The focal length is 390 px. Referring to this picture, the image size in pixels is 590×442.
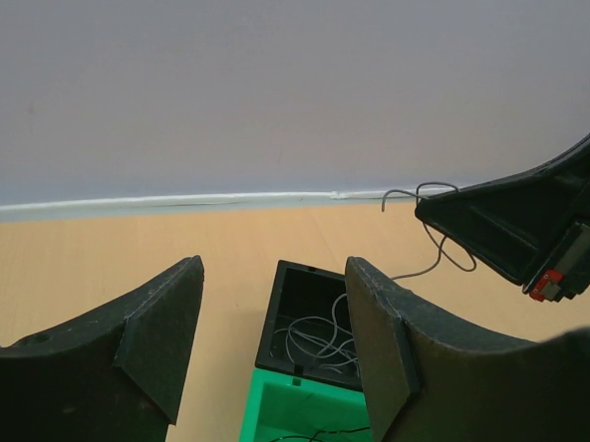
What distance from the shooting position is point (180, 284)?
117 millimetres

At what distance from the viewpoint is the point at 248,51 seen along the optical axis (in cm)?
44.7

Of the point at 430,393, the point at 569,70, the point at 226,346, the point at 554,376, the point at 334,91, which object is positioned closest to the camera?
the point at 554,376

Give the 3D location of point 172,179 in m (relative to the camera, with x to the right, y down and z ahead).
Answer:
(-0.169, -0.057, 0.536)

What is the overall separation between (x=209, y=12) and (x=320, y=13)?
0.411 feet

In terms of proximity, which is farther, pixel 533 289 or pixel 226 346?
pixel 226 346

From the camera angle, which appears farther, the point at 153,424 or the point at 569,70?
the point at 569,70

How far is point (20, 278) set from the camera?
0.40 metres

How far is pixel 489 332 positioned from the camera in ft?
0.26

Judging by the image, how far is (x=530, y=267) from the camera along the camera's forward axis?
22.7 centimetres

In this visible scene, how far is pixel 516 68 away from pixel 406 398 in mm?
660

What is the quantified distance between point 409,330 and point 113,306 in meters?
0.07

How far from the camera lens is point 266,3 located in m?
0.42

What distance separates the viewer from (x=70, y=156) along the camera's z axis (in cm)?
46.7

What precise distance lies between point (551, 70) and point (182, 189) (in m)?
0.60

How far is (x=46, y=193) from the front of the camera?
1.606ft

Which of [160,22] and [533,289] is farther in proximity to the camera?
[160,22]

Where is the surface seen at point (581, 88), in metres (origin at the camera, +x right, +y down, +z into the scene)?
(0.487, -0.226, 0.664)

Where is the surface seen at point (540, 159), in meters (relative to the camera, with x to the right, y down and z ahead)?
(0.486, -0.121, 0.773)

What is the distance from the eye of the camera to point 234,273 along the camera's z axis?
1.543 ft

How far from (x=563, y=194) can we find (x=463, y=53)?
15.94 inches

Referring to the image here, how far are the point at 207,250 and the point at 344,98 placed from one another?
27.4 cm

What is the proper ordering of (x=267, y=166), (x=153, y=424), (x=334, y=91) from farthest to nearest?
(x=267, y=166) > (x=334, y=91) > (x=153, y=424)
